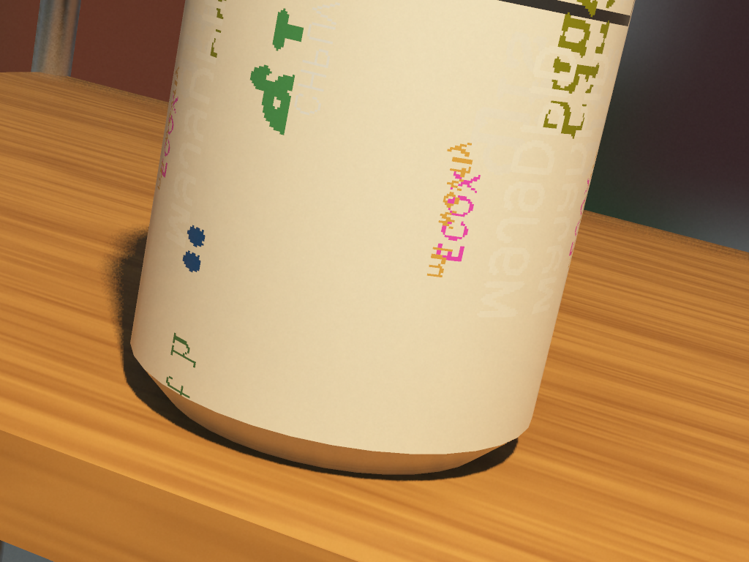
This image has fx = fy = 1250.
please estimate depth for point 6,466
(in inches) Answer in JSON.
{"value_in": 6.6}
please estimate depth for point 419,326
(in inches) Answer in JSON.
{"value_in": 6.6}
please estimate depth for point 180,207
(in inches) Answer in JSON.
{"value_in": 6.9}
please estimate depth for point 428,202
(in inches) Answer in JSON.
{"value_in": 6.4}
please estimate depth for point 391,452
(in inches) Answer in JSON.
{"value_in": 6.8}
